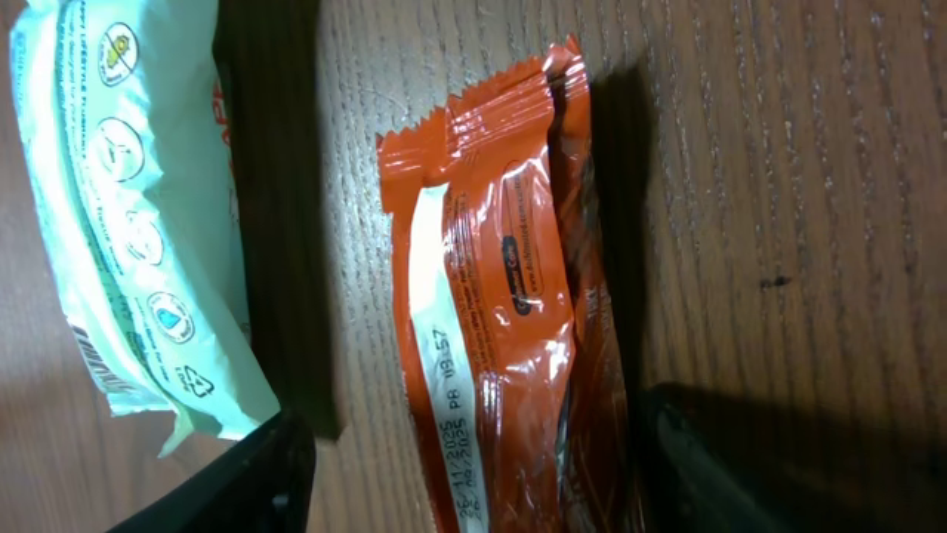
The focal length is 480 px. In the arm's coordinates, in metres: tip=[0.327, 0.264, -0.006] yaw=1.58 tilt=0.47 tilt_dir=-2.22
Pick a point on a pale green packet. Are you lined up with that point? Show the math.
Pale green packet: at (116, 88)
Where the gripper would land: (468, 440)
Error right in the image ≈ -0.069 m
Error up in the image ≈ 0.070 m
Image right, in the arm's axes = (cos(yaw), sin(yaw)) = (cos(1.58), sin(1.58)) = (-0.009, 1.000)
Image up, in the arm's axes = (-sin(yaw), cos(yaw)) = (-1.000, -0.009)
Move = error right × image right + error up × image up = -0.069 × (-0.009, 1.000) + 0.070 × (-1.000, -0.009) = (-0.069, -0.070) m
New position = tip + move = (0.327, 0.264) + (-0.069, -0.070) = (0.258, 0.194) m
Length of the move = √((-0.069)² + (-0.070)²) = 0.098 m
Lined up (within 0.02 m)? 0.098 ≥ 0.02, so no
